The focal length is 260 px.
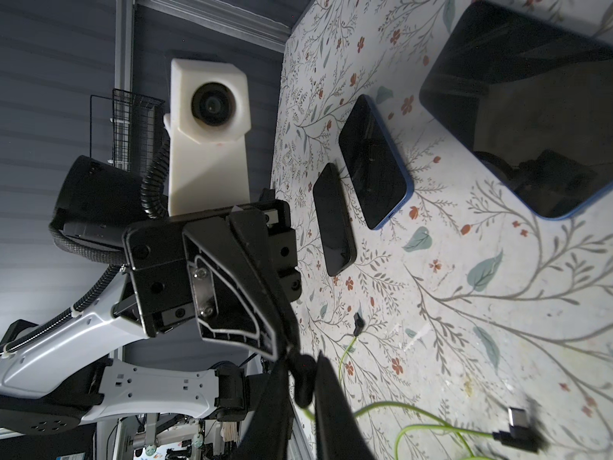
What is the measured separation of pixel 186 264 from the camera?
0.142 metres

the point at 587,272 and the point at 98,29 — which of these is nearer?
the point at 587,272

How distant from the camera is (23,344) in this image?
0.914 feet

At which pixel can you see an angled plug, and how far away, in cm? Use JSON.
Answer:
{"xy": [518, 430], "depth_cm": 15.2}

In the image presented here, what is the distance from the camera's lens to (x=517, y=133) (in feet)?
0.510

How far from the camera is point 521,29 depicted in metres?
0.154

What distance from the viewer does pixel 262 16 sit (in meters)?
0.656

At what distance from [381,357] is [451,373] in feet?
0.270

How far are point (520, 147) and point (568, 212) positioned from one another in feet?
0.142

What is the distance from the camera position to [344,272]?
0.344 metres

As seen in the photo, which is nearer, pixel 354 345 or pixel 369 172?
pixel 369 172

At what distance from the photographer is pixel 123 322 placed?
259 millimetres

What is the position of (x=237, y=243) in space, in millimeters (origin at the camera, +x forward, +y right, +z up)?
(125, -34, -6)

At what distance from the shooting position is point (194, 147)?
0.418 ft

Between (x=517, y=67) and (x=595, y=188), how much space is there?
80 millimetres

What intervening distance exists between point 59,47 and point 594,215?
2.898ft

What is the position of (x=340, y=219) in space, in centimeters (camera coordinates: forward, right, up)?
(34.7, 4.5, 1.4)
